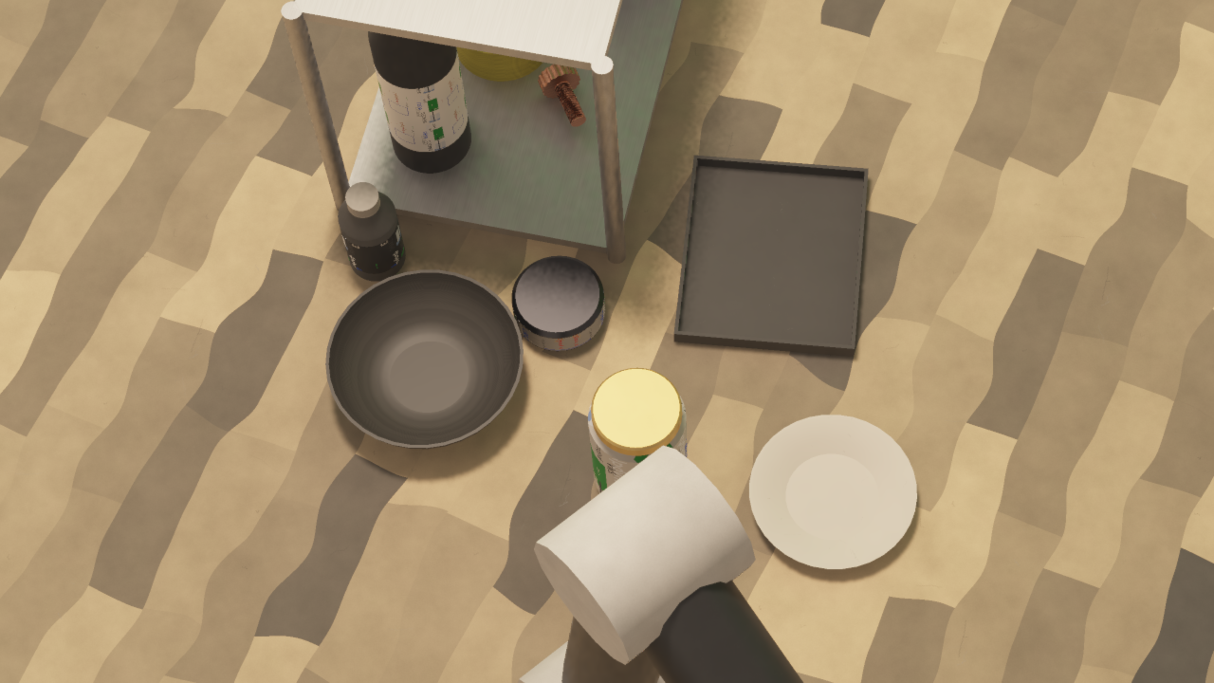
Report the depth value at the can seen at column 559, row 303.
7ft
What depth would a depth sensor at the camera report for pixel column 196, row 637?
7ft
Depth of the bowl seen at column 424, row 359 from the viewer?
7ft
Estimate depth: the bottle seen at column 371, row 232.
7ft
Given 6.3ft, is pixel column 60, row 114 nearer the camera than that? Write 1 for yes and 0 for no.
0
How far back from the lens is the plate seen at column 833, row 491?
7ft
